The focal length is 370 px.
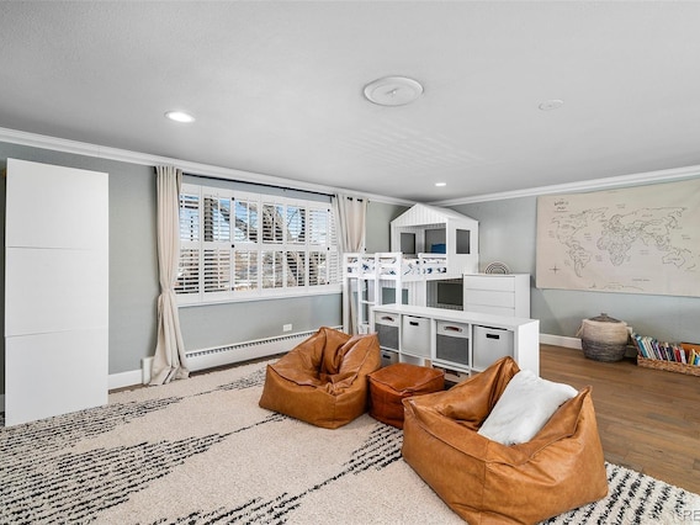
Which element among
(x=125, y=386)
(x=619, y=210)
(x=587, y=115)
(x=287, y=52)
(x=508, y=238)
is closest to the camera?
(x=287, y=52)

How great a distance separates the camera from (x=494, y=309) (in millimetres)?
5320

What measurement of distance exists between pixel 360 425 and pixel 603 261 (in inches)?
157

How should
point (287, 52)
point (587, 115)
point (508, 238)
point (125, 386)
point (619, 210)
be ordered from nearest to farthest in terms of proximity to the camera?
point (287, 52)
point (587, 115)
point (125, 386)
point (619, 210)
point (508, 238)

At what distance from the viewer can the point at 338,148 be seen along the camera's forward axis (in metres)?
3.45

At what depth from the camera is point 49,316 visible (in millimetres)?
3093

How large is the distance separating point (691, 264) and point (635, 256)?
21.3 inches

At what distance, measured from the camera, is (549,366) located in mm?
4204

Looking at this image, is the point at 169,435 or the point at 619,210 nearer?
the point at 169,435

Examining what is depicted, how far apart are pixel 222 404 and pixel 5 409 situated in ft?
5.09

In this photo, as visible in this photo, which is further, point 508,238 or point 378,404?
point 508,238

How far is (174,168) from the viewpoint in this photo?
3.97m

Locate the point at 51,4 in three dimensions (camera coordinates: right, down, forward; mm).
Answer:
(-1220, -1058, 1582)

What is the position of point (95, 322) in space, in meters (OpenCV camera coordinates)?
(-2.17, 0.51, 3.29)

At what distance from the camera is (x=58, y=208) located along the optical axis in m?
3.14

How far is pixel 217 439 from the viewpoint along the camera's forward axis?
8.50ft

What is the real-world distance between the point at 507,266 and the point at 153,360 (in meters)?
4.92

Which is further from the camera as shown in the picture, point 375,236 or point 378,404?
point 375,236

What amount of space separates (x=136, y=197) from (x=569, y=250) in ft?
17.5

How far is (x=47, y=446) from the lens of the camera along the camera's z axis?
8.45 feet

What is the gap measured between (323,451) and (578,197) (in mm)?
4618

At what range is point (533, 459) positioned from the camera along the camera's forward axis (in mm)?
1664

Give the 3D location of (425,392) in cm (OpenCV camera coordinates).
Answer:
(55, 94, 266)
